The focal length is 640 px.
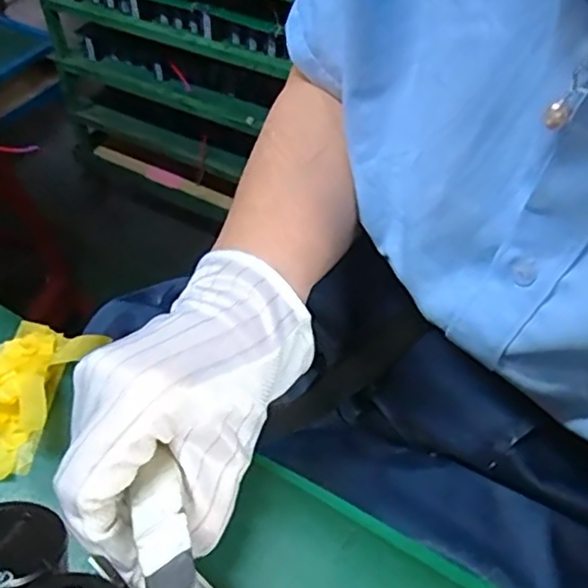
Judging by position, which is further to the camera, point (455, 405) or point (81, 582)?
point (455, 405)

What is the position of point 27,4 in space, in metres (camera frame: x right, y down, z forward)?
(-0.937, -1.014, 2.190)

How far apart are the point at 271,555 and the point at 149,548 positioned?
6.8 cm

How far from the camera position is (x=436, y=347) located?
0.378 m

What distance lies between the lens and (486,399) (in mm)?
358

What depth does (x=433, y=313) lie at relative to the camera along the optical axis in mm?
331

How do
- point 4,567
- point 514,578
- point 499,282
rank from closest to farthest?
point 4,567
point 499,282
point 514,578

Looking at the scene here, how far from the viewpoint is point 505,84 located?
10.71 inches

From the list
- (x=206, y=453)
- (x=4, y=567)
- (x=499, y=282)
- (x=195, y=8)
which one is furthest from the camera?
(x=195, y=8)

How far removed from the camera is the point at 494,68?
0.272 m

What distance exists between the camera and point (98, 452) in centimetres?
21.3

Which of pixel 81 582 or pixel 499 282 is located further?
pixel 499 282

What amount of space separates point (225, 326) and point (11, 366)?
12.5cm

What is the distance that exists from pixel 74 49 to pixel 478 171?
1206mm

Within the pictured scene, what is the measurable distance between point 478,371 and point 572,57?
18.1 cm

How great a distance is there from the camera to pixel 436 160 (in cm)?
30.1

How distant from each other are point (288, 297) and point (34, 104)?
1.406m

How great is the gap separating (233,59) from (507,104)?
85.8cm

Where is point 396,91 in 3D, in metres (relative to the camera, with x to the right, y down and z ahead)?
(0.049, -0.099, 0.321)

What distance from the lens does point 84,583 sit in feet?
0.559

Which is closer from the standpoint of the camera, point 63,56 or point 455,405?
point 455,405

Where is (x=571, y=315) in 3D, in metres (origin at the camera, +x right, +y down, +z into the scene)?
(0.114, 0.009, 0.276)

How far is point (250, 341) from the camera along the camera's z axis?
26.0 cm
